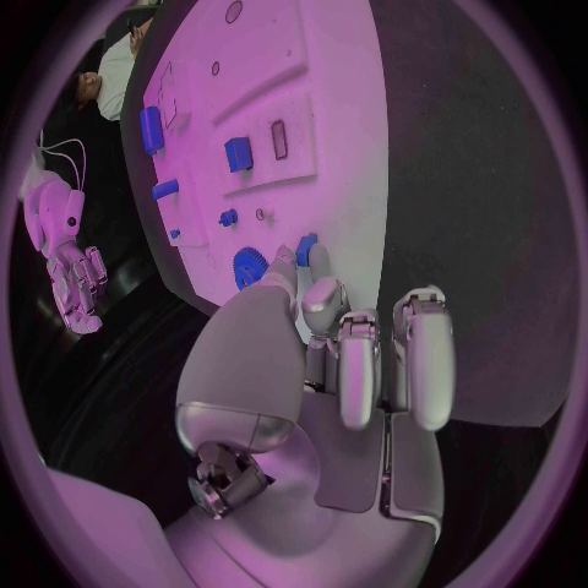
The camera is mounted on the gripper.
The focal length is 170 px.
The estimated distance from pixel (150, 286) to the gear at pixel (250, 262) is 126.9 cm.
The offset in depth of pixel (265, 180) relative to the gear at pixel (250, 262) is -5.3 cm.
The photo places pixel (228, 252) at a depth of 21.8 cm.
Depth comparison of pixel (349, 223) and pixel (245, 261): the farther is pixel (245, 261).
